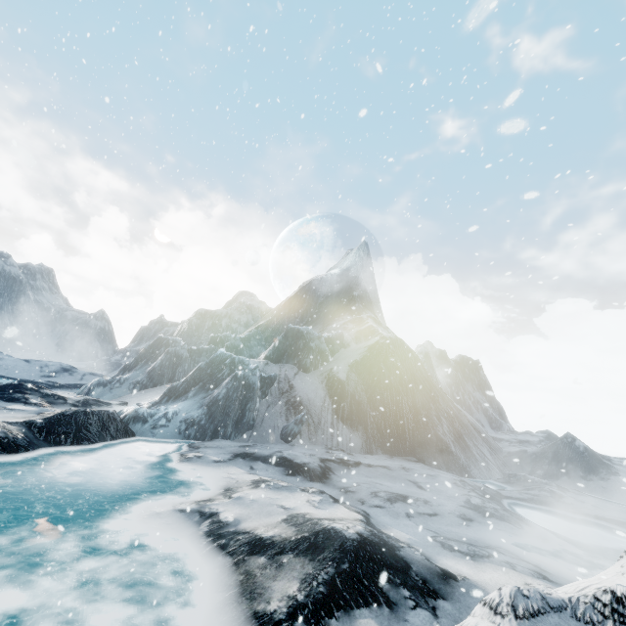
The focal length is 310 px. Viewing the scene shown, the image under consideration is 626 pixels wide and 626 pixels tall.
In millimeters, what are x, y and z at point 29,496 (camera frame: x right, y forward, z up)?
(-7647, 8453, -4953)

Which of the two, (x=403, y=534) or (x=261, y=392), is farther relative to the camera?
(x=261, y=392)

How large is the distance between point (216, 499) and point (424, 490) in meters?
9.79

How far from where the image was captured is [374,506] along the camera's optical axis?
10.8 meters

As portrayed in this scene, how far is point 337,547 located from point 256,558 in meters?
1.63

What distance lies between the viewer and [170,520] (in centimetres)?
769

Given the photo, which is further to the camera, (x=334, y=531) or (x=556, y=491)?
(x=556, y=491)

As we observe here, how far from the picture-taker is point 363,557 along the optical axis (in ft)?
20.3

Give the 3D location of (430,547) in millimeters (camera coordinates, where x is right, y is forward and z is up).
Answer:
(3130, 8312, -6221)

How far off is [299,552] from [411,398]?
21181mm

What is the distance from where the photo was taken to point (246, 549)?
21.5 feet

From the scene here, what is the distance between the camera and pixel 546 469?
26.2 metres

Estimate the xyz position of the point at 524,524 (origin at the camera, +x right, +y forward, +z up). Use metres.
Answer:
(8.19, 12.10, -8.19)

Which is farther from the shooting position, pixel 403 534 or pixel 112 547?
pixel 403 534

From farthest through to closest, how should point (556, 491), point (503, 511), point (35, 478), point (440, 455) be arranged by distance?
point (440, 455) → point (556, 491) → point (503, 511) → point (35, 478)

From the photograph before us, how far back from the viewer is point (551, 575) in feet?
25.8

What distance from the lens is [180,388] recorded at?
22344mm

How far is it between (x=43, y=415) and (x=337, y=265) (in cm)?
5181

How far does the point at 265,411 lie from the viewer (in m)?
23.0

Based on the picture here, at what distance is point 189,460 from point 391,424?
1545 centimetres

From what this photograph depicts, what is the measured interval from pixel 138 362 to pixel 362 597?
113ft

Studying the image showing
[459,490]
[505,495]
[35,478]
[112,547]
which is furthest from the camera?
[505,495]

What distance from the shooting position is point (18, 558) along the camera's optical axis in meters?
5.75
